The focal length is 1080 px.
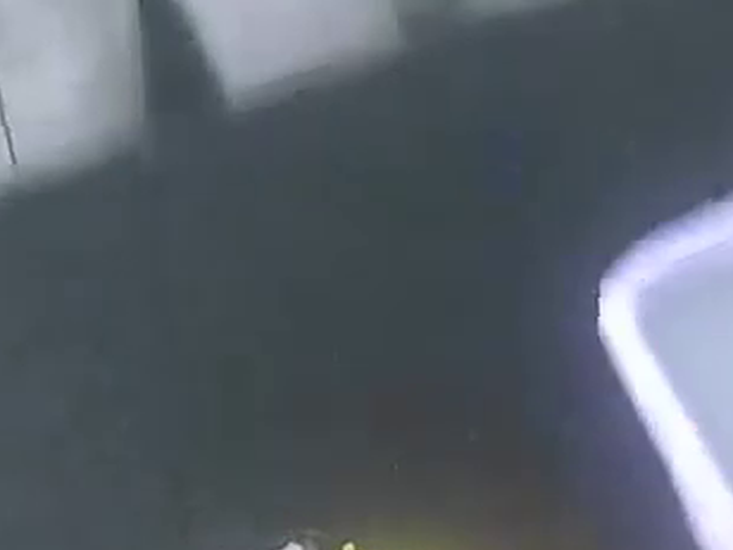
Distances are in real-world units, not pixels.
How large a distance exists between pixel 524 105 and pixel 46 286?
0.719ft

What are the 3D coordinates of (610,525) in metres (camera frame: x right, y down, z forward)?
(0.074, 0.075, 0.319)

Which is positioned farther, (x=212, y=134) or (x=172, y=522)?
(x=212, y=134)

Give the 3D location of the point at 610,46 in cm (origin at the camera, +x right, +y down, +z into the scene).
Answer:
(10.5, -9.8, 47.2)

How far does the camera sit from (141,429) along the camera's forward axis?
0.403 metres

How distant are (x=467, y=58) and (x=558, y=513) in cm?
24.1

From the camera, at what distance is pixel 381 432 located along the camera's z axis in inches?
14.52

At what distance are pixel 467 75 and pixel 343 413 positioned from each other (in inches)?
7.22

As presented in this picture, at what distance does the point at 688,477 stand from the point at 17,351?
0.908 feet

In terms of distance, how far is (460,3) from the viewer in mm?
628

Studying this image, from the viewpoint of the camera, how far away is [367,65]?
1.697 ft

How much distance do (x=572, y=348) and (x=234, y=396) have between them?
0.412ft

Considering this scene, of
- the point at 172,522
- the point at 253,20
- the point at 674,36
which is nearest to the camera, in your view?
the point at 172,522

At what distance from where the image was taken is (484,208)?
429mm

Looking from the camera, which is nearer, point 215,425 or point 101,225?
point 215,425

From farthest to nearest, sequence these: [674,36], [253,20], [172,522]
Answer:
[253,20] → [674,36] → [172,522]

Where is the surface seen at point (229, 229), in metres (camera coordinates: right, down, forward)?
(-0.058, -0.019, 0.467)

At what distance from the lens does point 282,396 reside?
394 millimetres

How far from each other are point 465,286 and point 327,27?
0.254 m

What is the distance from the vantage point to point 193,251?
0.464 metres

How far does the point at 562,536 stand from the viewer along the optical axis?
1.054 feet

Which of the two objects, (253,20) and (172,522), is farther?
(253,20)

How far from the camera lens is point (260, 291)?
0.436 metres
